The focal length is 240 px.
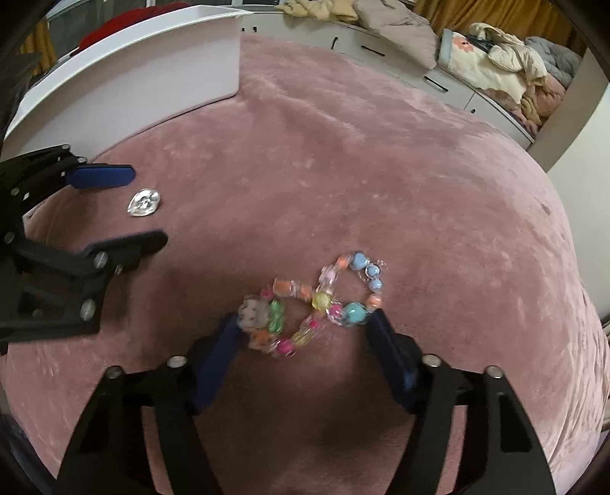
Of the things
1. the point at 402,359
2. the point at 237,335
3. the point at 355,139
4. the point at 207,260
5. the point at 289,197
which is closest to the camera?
the point at 402,359

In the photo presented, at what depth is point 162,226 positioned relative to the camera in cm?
12.9

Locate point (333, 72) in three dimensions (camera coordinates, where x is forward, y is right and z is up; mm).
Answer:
(228, 35, 226)

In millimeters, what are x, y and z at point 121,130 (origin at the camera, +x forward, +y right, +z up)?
(143, -170, 114)

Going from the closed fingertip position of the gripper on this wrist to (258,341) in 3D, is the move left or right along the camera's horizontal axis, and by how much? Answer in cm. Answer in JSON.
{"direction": "left", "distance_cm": 2.4}

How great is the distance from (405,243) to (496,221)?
0.263 ft

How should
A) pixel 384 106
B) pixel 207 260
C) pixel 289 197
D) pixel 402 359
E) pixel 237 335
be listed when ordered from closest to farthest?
pixel 402 359
pixel 237 335
pixel 207 260
pixel 289 197
pixel 384 106

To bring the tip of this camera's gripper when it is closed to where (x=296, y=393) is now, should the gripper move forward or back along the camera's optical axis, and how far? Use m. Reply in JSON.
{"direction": "back", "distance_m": 0.034}

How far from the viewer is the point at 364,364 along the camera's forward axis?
100 mm

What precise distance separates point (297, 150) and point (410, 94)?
203mm

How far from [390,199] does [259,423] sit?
0.155m

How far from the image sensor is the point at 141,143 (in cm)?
15.2

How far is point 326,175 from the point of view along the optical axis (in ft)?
0.536

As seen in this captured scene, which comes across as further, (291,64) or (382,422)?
(291,64)

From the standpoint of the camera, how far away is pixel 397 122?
197mm

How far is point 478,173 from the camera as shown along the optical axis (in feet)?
0.499

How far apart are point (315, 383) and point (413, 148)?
0.623 feet

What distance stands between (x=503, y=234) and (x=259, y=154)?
0.621ft

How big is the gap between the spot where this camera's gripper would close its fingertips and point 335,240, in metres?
0.047

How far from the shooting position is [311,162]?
168 millimetres

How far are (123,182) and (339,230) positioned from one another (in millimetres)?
165

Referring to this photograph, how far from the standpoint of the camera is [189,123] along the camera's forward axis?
171 mm

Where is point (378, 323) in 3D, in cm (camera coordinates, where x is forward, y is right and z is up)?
(9.9, 3.3, -3.2)

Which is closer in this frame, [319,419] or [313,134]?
[319,419]

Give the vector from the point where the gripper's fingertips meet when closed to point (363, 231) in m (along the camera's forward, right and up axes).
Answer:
(0.011, 0.034, 0.050)

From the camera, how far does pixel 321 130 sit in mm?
175

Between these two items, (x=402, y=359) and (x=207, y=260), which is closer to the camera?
(x=402, y=359)
